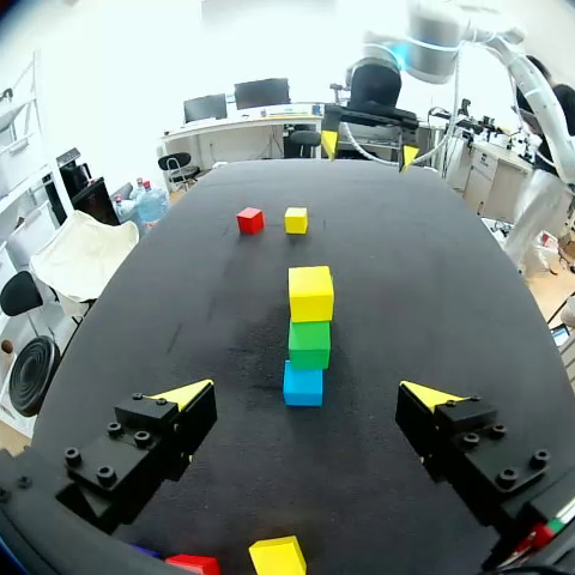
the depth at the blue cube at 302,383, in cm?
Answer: 18.8
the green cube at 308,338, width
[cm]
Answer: 3.0
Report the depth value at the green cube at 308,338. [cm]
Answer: 18.5
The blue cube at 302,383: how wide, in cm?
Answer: 3.0
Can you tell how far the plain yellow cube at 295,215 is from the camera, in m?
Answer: 0.370
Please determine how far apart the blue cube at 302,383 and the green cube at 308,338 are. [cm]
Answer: 3.7
